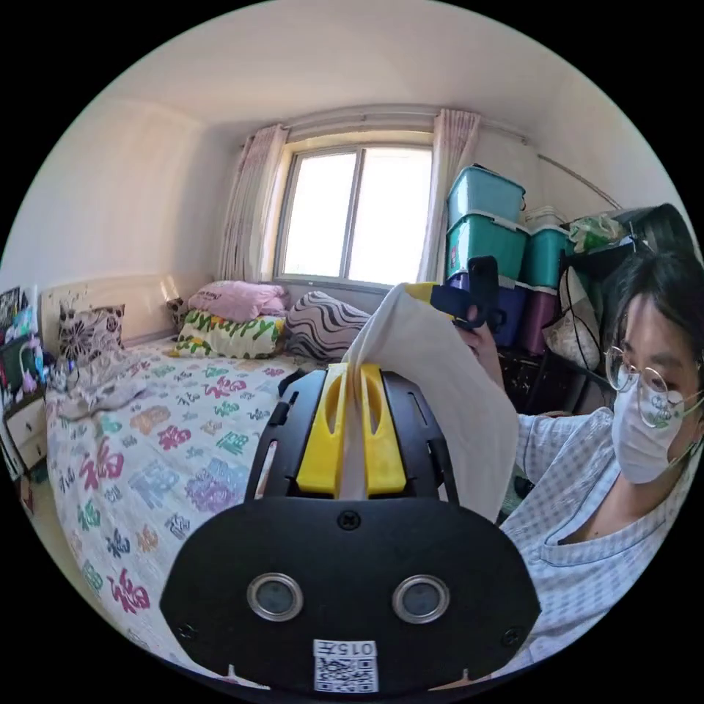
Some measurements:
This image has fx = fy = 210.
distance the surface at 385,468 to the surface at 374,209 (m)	2.05
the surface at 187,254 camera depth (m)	1.50
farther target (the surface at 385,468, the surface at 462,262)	surface at 462,262
